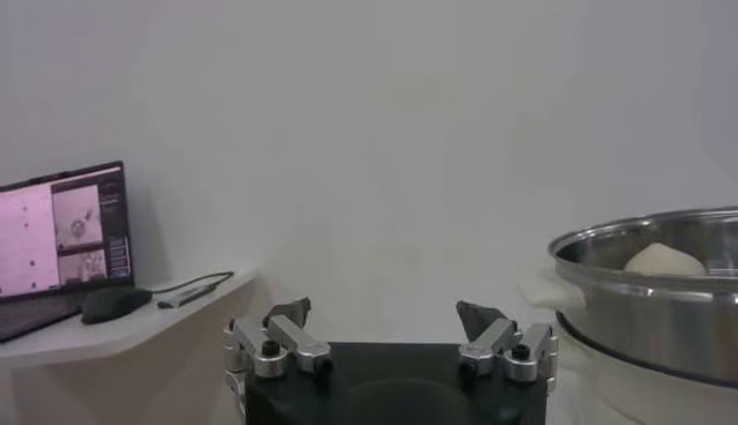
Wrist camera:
Given the spot at pixel (623, 244) and the spot at pixel (622, 166), the farther one from the lens is the spot at pixel (622, 166).
The camera sees the spot at pixel (624, 326) at a depth of thirty centimetres.
The spot at pixel (624, 326) and the spot at pixel (57, 121) sit about one hundred five centimetres from each other.
